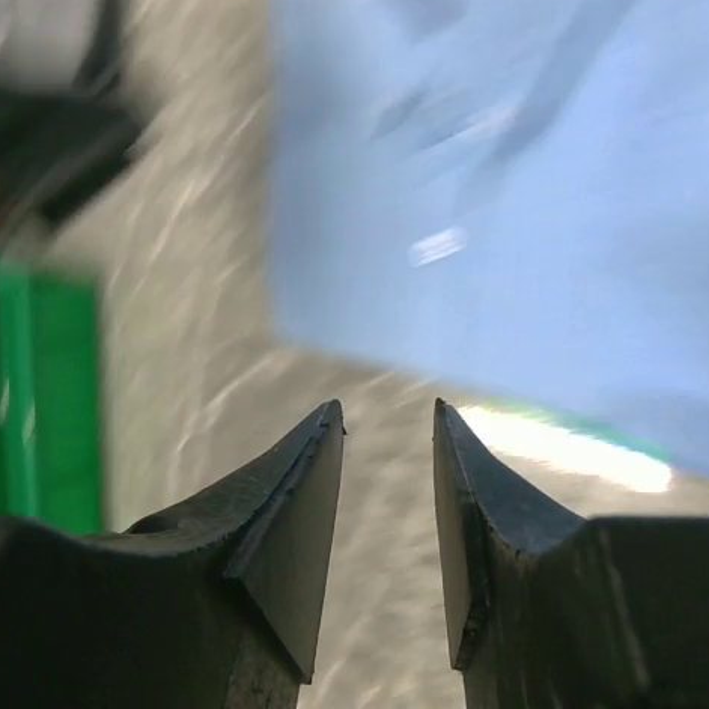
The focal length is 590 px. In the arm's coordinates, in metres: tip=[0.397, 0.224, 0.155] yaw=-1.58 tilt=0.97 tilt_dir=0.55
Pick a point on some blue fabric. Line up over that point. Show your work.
Blue fabric: pixel (566, 197)
Where the gripper would land: (595, 362)
Offset right in the image ~ -0.015 m
Offset up in the image ~ 0.072 m
Image right, in the arm's axes = (cos(yaw), sin(yaw)) = (cos(-1.58), sin(-1.58)) = (-0.009, -1.000)
Image up, in the arm's axes = (-sin(yaw), cos(yaw)) = (1.000, -0.009)
Move = offset right * image right + offset up * image up = -0.015 * (-0.009, -1.000) + 0.072 * (1.000, -0.009) = (0.072, 0.014) m
Target = tip + move = (0.397, 0.224) + (0.072, 0.014) = (0.469, 0.238) m
Length of the move = sqrt(0.072**2 + 0.014**2) = 0.073 m
Lined up to begin with (within 0.02 m)? 0.073 >= 0.02, so no
